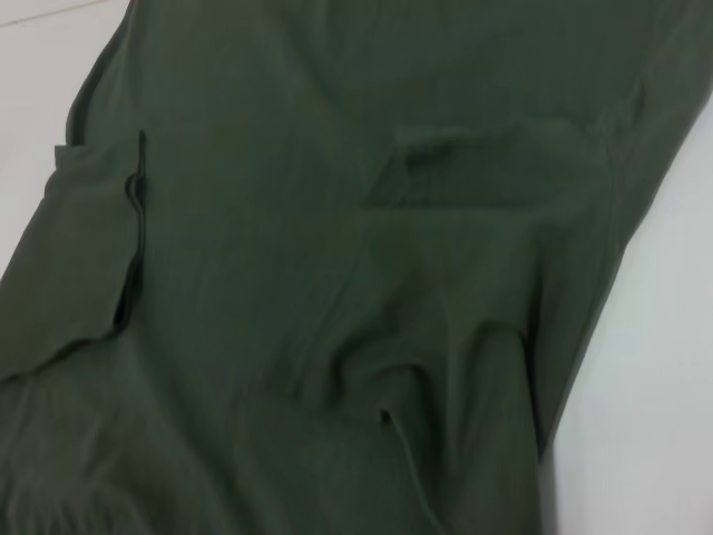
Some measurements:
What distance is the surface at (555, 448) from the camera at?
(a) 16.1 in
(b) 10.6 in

b

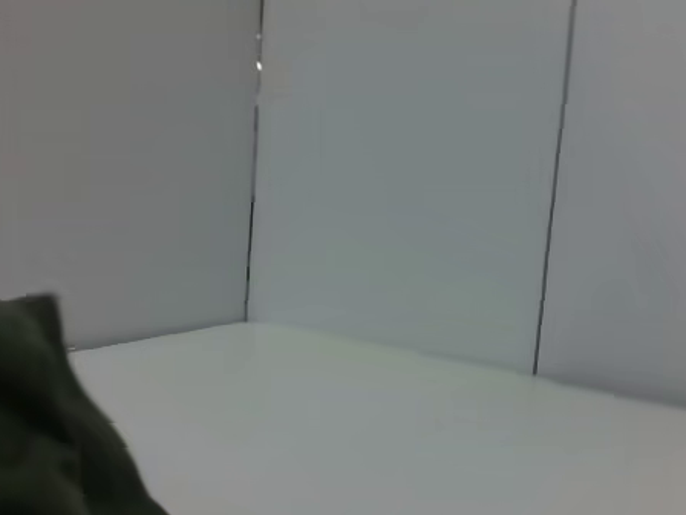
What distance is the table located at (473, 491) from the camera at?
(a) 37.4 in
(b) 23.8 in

b

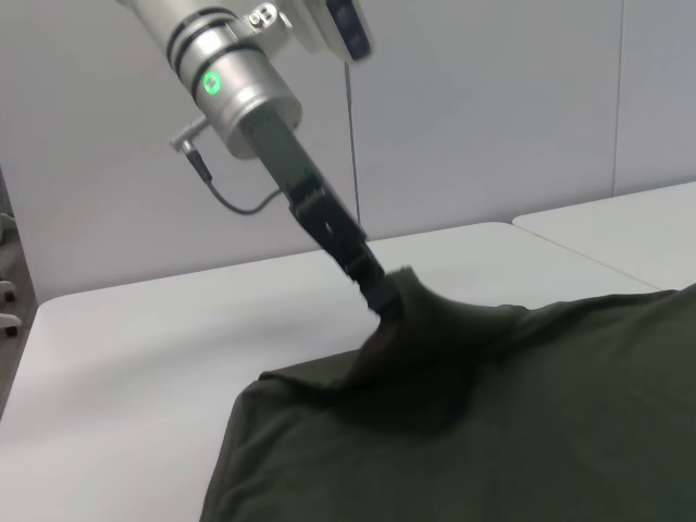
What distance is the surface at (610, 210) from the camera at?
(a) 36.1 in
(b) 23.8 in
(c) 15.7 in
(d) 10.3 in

a

